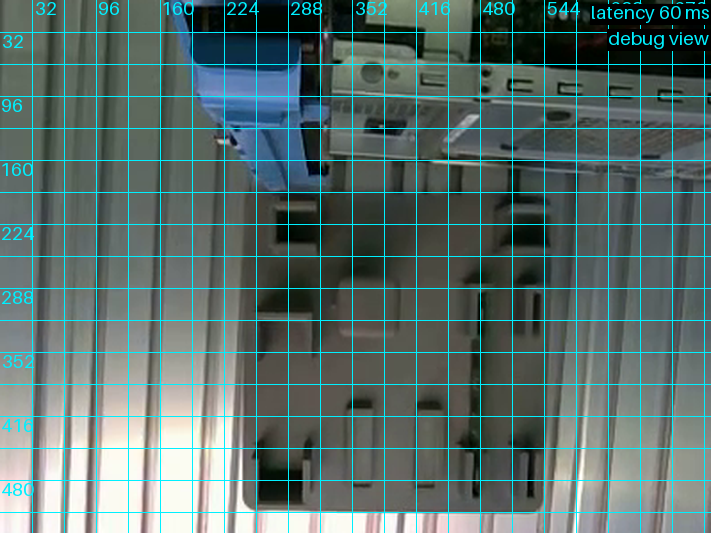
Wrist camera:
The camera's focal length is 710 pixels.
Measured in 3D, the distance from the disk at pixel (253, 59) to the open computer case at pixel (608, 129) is twenty-eight centimetres.
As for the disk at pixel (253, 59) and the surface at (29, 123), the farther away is the surface at (29, 123).
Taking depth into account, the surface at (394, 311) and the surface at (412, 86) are ten centimetres apart.
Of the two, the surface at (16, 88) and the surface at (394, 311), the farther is the surface at (16, 88).
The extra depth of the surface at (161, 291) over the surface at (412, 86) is seventeen centimetres.
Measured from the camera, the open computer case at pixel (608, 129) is thirty-six centimetres away.
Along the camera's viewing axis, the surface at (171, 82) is forty-eight centimetres out.
